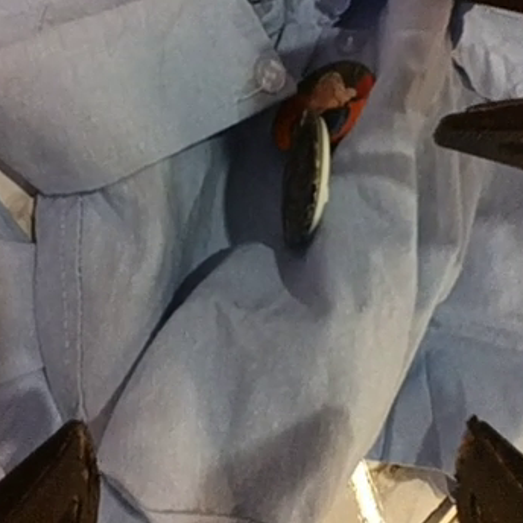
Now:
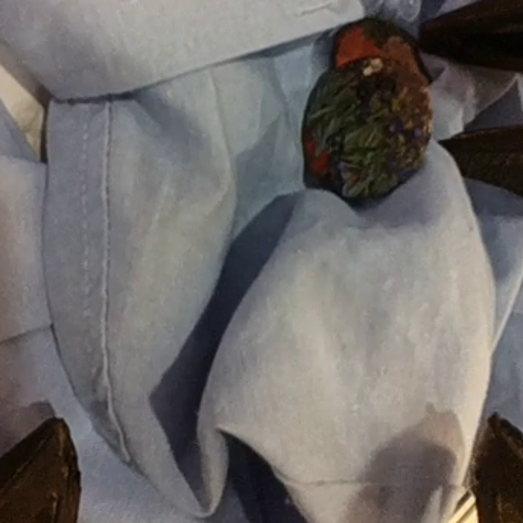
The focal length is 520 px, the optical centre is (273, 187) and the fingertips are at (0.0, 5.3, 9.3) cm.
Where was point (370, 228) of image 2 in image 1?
[290, 274]
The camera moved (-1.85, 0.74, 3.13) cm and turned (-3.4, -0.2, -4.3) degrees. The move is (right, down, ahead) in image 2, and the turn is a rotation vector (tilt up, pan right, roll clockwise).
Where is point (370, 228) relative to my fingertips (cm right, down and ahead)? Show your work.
In image 1: (290, 274)
Lens distortion: small
Without the rotation = (290, 274) rotated by (3.4, 0.2, 4.3) degrees = (286, 244)
Parallax in x = 286 - 370 = -84 px
Pixels from centre = 286 - 273 = 13 px
Depth = (focal length · move right - pixels from centre · move ahead) / parallax = (520 · (-1.85) - 13 · 3.13) / (-84) = (-962 - 40.69) / (-84) = -1002.69 / (-84) = 11.9 cm
Right of the camera = (x - centre x) · depth / focal length = (370 - 273) · 11.9 / 520 = 2.2 cm
Down from the camera = (y - centre y) · depth / focal length = (228 - 187) · 11.9 / 520 = 0.9 cm
Offset = (right, down, depth) - fingertips = (2.2, 0.9, 11.9) - (0.0, 5.3, 9.3) = (2.2, -4.4, 2.6) cm
Would closing now pinch that exact spot? no
